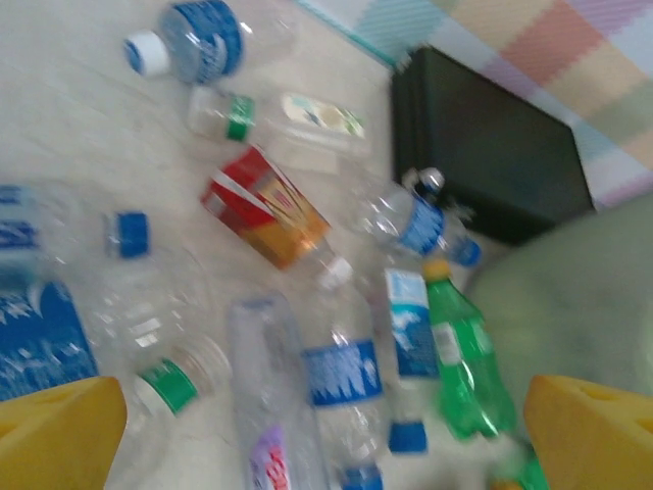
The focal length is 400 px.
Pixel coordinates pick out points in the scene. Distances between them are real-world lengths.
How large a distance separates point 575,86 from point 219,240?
529 millimetres

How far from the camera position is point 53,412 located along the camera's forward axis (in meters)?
0.071

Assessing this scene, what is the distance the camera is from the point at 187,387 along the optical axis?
0.799 feet

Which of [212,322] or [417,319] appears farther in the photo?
[417,319]

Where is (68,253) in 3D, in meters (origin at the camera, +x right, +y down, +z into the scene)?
(-0.144, 0.004, 0.228)

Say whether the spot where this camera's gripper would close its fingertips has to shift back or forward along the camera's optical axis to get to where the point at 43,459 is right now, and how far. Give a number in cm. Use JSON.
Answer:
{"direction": "back", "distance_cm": 2.5}

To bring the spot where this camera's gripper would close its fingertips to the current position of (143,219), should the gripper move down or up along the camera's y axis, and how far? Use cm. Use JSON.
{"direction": "up", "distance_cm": 5.3}

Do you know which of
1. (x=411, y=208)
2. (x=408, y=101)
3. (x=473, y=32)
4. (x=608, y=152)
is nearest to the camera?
(x=411, y=208)

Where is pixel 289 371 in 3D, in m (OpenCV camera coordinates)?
(-0.021, 0.085, 0.273)

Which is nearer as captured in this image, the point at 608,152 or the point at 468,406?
the point at 468,406

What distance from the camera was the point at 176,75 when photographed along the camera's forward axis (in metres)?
0.351

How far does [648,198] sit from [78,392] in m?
0.385

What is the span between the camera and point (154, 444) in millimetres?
259

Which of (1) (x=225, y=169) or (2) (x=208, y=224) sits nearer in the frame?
(1) (x=225, y=169)

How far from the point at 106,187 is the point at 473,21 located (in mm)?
469

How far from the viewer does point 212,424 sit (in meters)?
0.280

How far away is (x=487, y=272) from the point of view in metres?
0.436

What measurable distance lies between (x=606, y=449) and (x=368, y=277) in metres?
0.286

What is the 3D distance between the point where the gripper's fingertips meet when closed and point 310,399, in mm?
200

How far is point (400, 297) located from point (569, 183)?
345 millimetres

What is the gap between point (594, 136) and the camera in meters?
0.607

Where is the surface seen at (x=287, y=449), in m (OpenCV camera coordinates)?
(-0.021, 0.127, 0.248)

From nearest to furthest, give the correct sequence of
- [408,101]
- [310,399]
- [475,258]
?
[310,399] → [475,258] → [408,101]

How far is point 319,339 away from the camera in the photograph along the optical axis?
0.984 ft

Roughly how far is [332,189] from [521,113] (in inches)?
12.03

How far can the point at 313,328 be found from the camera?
306 mm

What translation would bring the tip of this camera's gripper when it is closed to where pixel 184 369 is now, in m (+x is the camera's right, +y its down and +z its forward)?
(-0.085, 0.041, 0.154)
